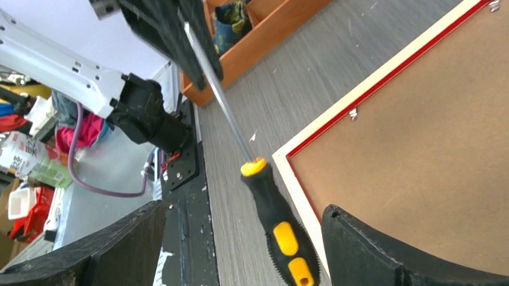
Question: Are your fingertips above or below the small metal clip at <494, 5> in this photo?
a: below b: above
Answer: a: below

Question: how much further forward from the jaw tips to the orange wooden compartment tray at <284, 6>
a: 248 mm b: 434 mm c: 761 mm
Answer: b: 434 mm

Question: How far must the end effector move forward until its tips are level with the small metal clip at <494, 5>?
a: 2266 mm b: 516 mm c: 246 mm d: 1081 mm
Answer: c: 246 mm

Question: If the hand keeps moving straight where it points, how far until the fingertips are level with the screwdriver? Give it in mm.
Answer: 15 mm.

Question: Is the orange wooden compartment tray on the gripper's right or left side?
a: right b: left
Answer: a: right

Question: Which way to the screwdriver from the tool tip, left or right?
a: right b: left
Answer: a: right

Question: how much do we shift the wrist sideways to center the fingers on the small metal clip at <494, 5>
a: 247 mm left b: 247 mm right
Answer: b: 247 mm right

